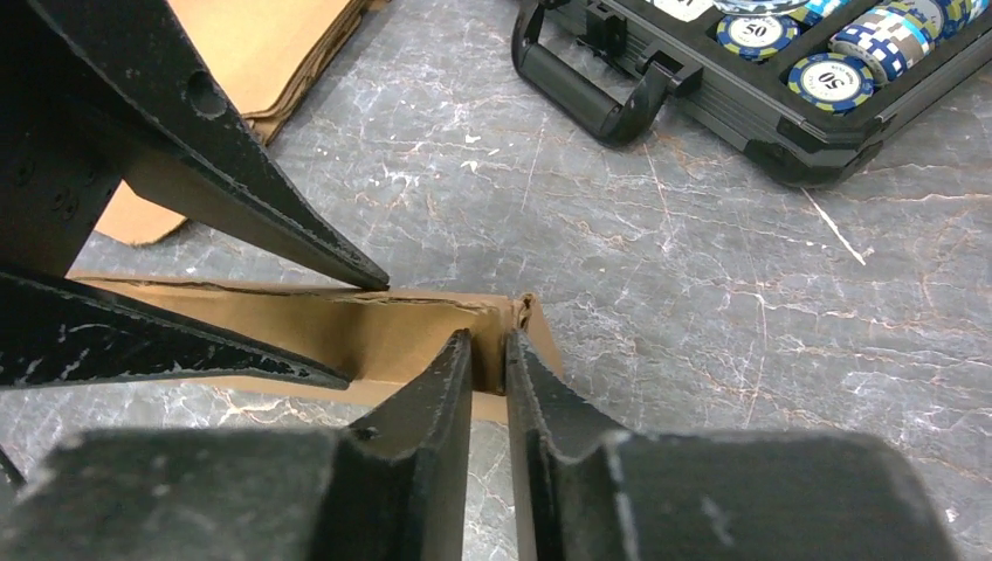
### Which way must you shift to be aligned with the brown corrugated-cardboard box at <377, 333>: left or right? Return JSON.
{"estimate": "left"}

